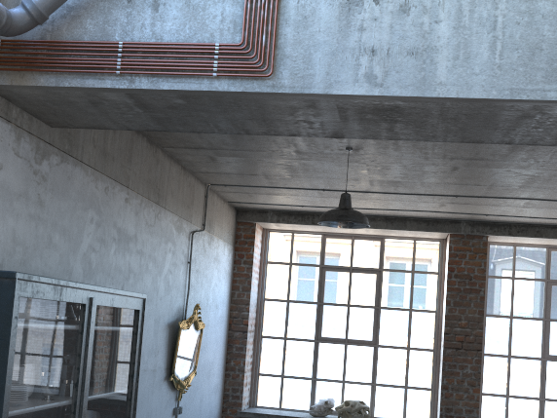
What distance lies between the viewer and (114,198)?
7638 mm

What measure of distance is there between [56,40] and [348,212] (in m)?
3.77

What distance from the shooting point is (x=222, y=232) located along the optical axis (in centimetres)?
1233

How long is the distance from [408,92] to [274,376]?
31.3ft

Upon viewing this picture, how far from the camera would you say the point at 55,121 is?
600 cm

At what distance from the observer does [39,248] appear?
6088mm

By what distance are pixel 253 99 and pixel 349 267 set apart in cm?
894

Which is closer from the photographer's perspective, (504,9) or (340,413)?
(504,9)

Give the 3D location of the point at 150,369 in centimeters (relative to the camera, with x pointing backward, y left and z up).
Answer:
(-903, 135, -170)

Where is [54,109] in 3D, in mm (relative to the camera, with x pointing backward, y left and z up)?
(-5661, 1478, 653)

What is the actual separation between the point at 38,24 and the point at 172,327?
544 centimetres

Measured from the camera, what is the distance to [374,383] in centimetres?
1347

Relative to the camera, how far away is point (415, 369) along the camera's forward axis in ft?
44.1

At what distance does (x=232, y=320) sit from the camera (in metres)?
13.2

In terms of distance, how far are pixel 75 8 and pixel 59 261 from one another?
6.97 ft

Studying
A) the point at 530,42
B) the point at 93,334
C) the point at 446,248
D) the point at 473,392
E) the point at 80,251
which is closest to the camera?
the point at 530,42

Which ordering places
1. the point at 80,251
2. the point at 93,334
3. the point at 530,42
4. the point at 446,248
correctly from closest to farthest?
1. the point at 530,42
2. the point at 93,334
3. the point at 80,251
4. the point at 446,248

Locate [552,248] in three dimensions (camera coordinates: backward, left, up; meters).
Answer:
(-13.41, -4.20, -0.62)

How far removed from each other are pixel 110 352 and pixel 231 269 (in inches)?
280

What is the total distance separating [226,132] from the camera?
596 centimetres

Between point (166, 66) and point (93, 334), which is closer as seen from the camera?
point (166, 66)

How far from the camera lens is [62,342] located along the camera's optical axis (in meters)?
5.13

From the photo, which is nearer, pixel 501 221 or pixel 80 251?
pixel 80 251
